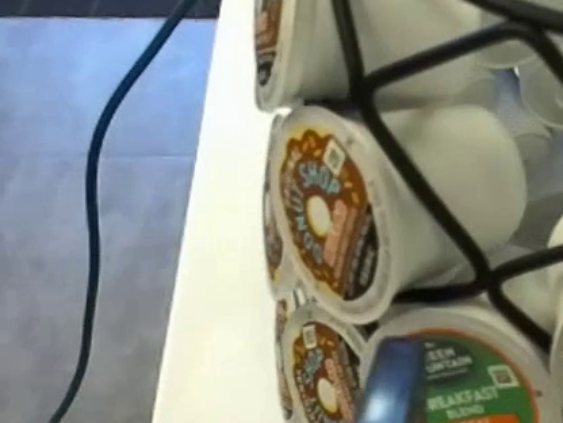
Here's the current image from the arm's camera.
(1) How far apart are the point at (164, 0) and the point at (379, 18) in real space, point to point (m)? Tell me briefly.
Solution: Around 2.22 m.
(2) From the camera, how far is the point at (547, 366) (m)? Tell me briefly.
Solution: The camera is 0.21 m from the point at (547, 366).
(3) the depth at the point at (379, 18) (m)? Tell me briefly.
Solution: 0.21 m, roughly.
